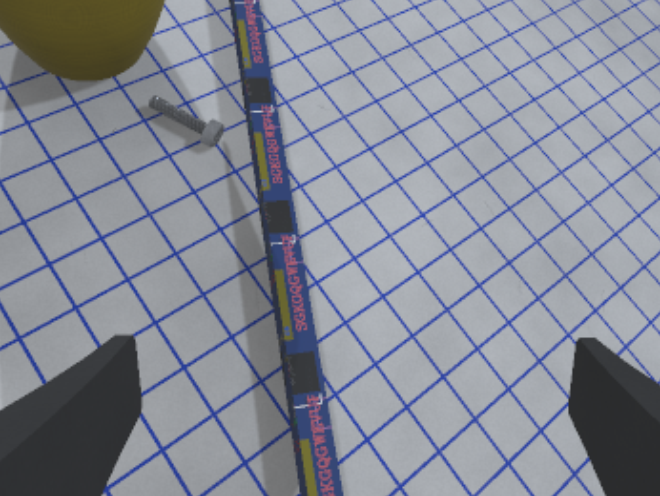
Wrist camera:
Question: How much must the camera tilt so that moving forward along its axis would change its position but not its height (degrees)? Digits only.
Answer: 64

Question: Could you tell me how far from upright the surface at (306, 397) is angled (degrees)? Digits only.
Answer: 90

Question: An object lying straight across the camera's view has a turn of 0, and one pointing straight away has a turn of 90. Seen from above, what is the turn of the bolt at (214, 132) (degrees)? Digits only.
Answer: 26

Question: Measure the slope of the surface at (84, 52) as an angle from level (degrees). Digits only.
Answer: 76

